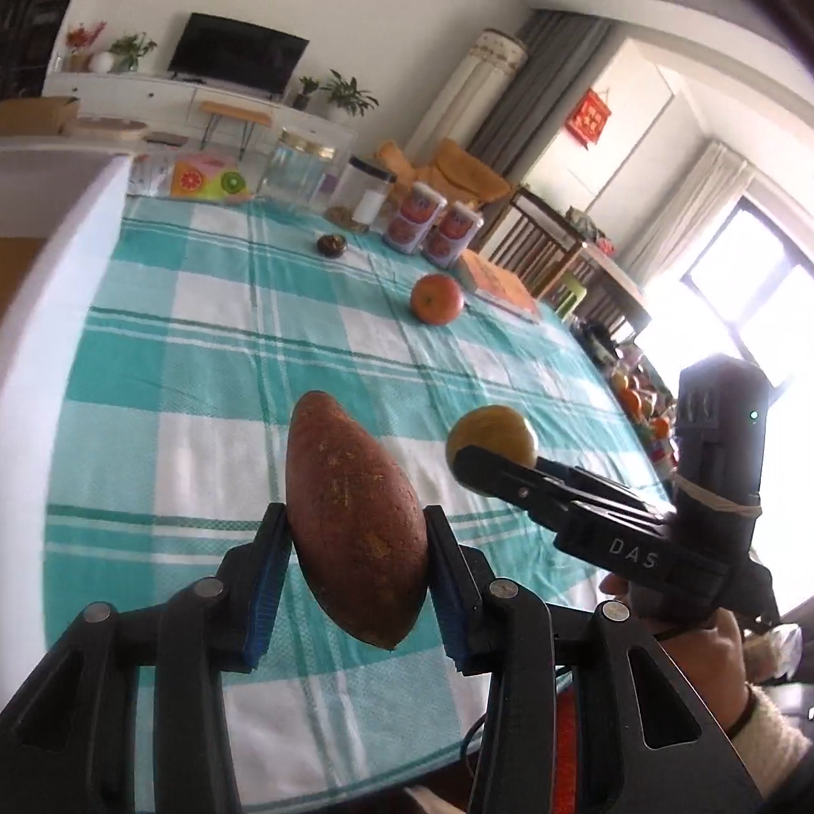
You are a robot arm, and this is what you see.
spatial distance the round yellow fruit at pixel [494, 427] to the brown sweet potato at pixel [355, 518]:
12.0 centimeters
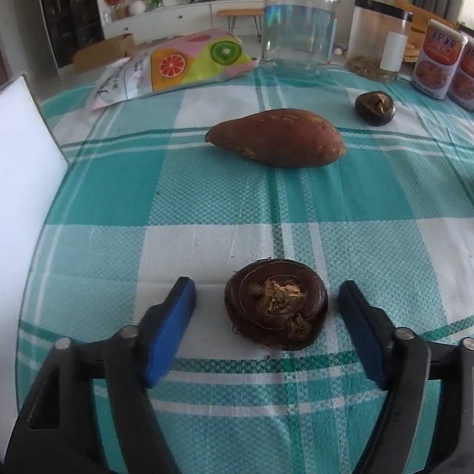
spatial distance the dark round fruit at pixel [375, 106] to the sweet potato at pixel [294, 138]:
11.2 centimeters
